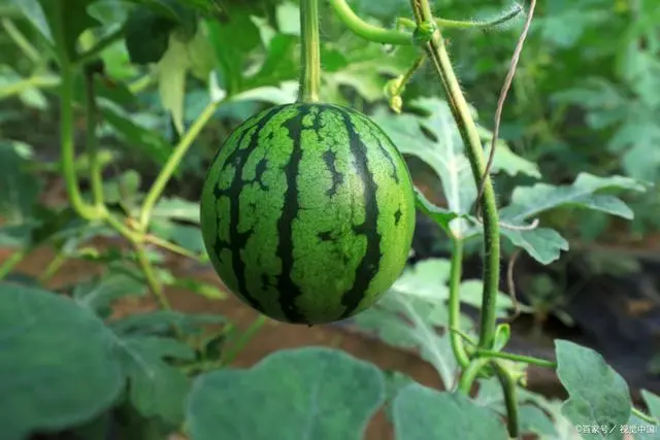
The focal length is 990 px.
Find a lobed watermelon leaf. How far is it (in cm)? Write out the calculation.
Pixel: (555, 200)
Endpoints: (468, 235), (635, 181)
Size in the image = sqrt((635 - 468)^2 + (235 - 181)^2) = 176 px
Physical size: about 13.1 cm
Depth = focal length * physical size / size in the image = 990 * 13.1 / 176 = 73.7 cm
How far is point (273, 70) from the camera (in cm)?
83.7
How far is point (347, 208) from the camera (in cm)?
58.7
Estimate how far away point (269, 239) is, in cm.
58.5
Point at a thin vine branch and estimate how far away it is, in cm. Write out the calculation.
Pixel: (92, 134)
Endpoints: (90, 64), (97, 207)
Size in the image = sqrt((97 - 90)^2 + (207 - 64)^2) = 143 px
Physical size: about 12.9 cm
Depth = focal length * physical size / size in the image = 990 * 12.9 / 143 = 89.3 cm
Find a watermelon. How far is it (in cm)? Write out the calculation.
Pixel: (307, 212)
Endpoints: (303, 103), (311, 324)
Size in the image = sqrt((311 - 303)^2 + (324 - 103)^2) = 221 px
Physical size: about 13.3 cm
Depth = focal length * physical size / size in the image = 990 * 13.3 / 221 = 59.6 cm
